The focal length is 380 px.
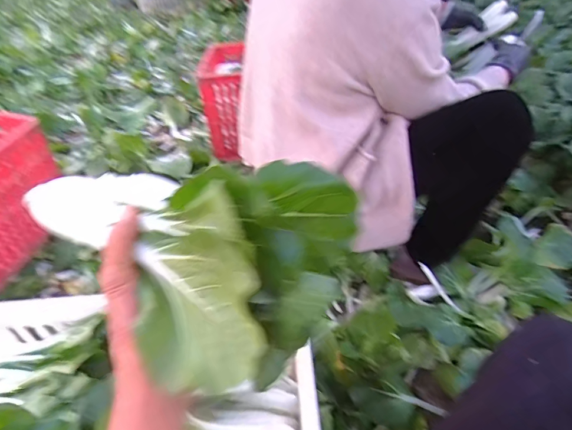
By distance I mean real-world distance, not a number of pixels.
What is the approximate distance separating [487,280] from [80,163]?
4.318 feet

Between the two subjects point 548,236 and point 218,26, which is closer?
point 548,236

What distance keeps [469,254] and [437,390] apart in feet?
1.063

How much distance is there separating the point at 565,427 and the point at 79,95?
2.015 m

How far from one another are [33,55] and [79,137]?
111.1 centimetres

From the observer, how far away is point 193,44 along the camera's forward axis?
7.850 ft

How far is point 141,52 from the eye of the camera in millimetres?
2261

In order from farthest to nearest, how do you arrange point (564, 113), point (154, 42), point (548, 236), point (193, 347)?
point (154, 42), point (564, 113), point (548, 236), point (193, 347)

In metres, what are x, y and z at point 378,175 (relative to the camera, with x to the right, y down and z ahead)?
(0.173, -0.073, 0.709)

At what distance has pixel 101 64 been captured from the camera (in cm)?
202.8

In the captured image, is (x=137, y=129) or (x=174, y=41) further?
(x=174, y=41)

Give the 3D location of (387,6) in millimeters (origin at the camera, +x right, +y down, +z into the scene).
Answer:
(146, -300, 550)

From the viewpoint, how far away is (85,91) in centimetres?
179.9

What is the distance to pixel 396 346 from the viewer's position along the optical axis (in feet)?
2.166

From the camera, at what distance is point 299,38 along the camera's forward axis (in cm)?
60.1

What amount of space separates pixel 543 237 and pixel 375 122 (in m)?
0.500

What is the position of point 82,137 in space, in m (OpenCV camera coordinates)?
(-0.841, -0.318, 1.577)

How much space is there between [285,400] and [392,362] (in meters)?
0.258

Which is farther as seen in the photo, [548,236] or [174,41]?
[174,41]

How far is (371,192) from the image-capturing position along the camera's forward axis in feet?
2.392

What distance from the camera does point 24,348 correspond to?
57.1 cm

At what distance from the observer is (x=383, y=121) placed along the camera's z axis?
72.7 centimetres

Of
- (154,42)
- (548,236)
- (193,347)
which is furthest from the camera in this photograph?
(154,42)
